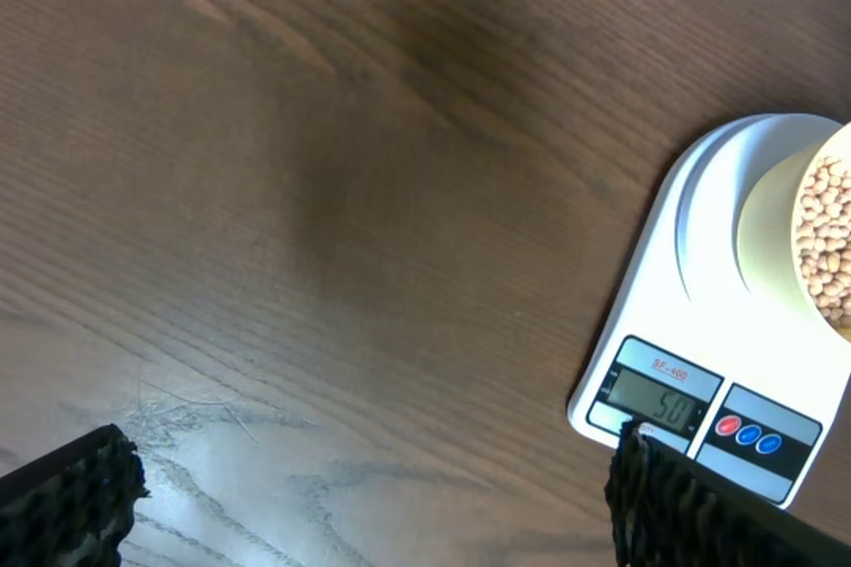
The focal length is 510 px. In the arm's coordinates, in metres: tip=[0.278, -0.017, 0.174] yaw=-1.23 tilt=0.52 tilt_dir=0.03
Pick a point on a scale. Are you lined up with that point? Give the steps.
Scale: at (713, 364)
Spot straight below the gripper: (317, 361)
Gap right in the picture ≈ 0.219 m
Gap up in the picture ≈ -0.002 m
Picture right, in the arm's axes = (cos(yaw), sin(yaw)) = (cos(-1.23), sin(-1.23)) = (0.334, -0.942)
Picture up, in the arm's axes = (-sin(yaw), cos(yaw)) = (0.942, 0.334)
Move = gap right · picture right + gap up · picture up = 0.219 · (0.334, -0.942) + (-0.002) · (0.942, 0.334) = (0.071, -0.207) m
Target = tip + move = (0.278, -0.017) + (0.071, -0.207) = (0.349, -0.224) m
Distance to move = √(0.071² + (-0.207)²) = 0.219 m
Lined up (within 0.02 m)? 0.219 ≥ 0.02, so no
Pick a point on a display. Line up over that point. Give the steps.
Display: at (639, 394)
Spot straight below the gripper: (317, 361)
Gap right in the picture ≈ 0.175 m
Gap up in the picture ≈ -0.018 m
Picture right, in the arm's axes = (cos(yaw), sin(yaw)) = (cos(-1.23), sin(-1.23)) = (0.334, -0.942)
Picture up, in the arm's axes = (-sin(yaw), cos(yaw)) = (0.942, 0.334)
Move = gap right · picture right + gap up · picture up = 0.175 · (0.334, -0.942) + (-0.018) · (0.942, 0.334) = (0.041, -0.171) m
Target = tip + move = (0.278, -0.017) + (0.041, -0.171) = (0.319, -0.188) m
Distance to move = √(0.041² + (-0.171)²) = 0.176 m
Already lined up (within 0.02 m)? 0.176 ≥ 0.02, so no
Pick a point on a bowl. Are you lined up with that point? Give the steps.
Bowl: at (769, 214)
Spot straight below the gripper: (317, 361)
Gap right in the picture ≈ 0.211 m
Gap up in the picture ≈ 0.075 m
Picture right, in the arm's axes = (cos(yaw), sin(yaw)) = (cos(-1.23), sin(-1.23)) = (0.334, -0.942)
Picture up, in the arm's axes = (-sin(yaw), cos(yaw)) = (0.942, 0.334)
Move = gap right · picture right + gap up · picture up = 0.211 · (0.334, -0.942) + 0.075 · (0.942, 0.334) = (0.141, -0.174) m
Target = tip + move = (0.278, -0.017) + (0.141, -0.174) = (0.419, -0.191) m
Distance to move = √(0.141² + (-0.174)²) = 0.224 m
Lined up (within 0.02 m)? 0.224 ≥ 0.02, so no
